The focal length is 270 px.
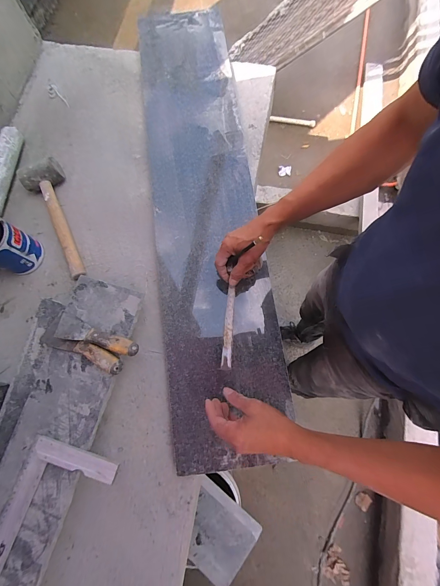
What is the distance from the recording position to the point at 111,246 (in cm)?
68.1

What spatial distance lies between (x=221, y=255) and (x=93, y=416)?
15.80 inches

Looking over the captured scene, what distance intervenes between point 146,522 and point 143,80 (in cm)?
112.3

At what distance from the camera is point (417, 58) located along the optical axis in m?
1.603

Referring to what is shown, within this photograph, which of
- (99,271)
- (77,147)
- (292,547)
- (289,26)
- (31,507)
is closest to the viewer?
(31,507)

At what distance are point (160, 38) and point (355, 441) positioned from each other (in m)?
1.159

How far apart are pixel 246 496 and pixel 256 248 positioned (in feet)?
4.047

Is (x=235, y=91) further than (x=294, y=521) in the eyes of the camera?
No

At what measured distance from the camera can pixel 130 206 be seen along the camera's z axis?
71.7 centimetres

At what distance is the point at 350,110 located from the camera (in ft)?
5.753

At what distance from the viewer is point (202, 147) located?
2.376 feet

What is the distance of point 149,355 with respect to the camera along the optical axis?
611 mm

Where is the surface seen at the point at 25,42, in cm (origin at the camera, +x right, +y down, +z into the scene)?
(-60.4, -77.8, 82.9)

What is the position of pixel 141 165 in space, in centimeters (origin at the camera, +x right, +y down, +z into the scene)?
(-21.9, -35.6, 74.5)

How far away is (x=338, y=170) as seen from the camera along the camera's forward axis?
0.403 m

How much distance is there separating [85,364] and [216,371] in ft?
0.884

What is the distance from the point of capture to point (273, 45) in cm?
142.6

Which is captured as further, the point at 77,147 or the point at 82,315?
the point at 77,147

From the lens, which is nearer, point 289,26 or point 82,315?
point 82,315

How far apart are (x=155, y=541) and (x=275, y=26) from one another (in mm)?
2208

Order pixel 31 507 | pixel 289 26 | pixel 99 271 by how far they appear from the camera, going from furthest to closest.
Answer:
pixel 289 26, pixel 99 271, pixel 31 507

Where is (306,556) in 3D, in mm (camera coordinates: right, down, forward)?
(377, 1151, 1157)

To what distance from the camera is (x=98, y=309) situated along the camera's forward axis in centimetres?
56.2
